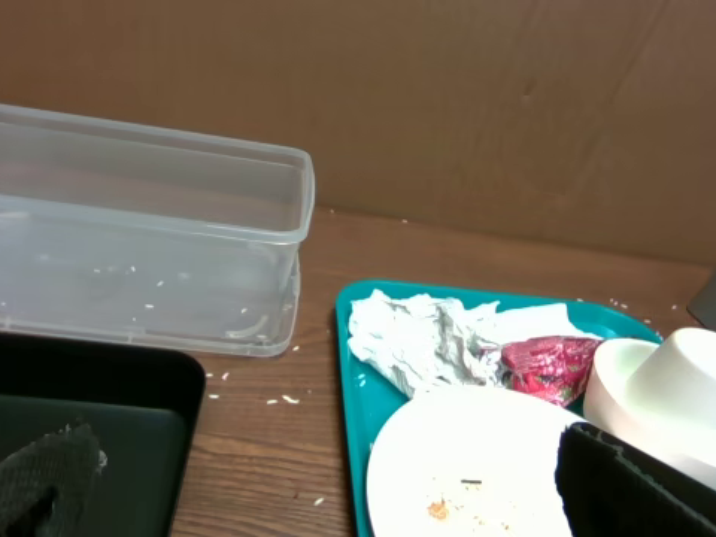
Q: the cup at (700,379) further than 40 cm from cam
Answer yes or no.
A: No
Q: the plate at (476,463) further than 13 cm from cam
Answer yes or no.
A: Yes
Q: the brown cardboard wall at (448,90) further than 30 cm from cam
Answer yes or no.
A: Yes
